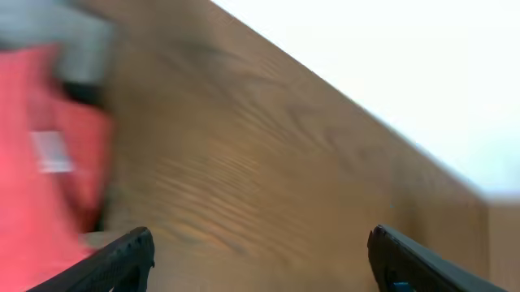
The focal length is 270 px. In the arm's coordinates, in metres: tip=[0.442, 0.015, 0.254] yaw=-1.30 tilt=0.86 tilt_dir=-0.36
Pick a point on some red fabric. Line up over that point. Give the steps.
Red fabric: at (36, 252)
Going straight down, the gripper lands at: (132, 211)
Offset right in the image ≈ -0.075 m
Offset up in the image ≈ -0.025 m
Image right, in the arm's axes = (cos(yaw), sin(yaw)) = (cos(-1.30), sin(-1.30)) = (0.267, -0.964)
Image up, in the arm's axes = (-sin(yaw), cos(yaw)) = (0.964, 0.267)
Move = offset right · image right + offset up · image up = -0.075 · (0.267, -0.964) + (-0.025) · (0.964, 0.267) = (-0.044, 0.066) m
Goal = tip + move = (0.442, 0.015) + (-0.044, 0.066) = (0.398, 0.081) m
Distance to move = √((-0.044)² + 0.066²) = 0.079 m
Lined up before moving (within 0.02 m)? 0.079 ≥ 0.02, so no
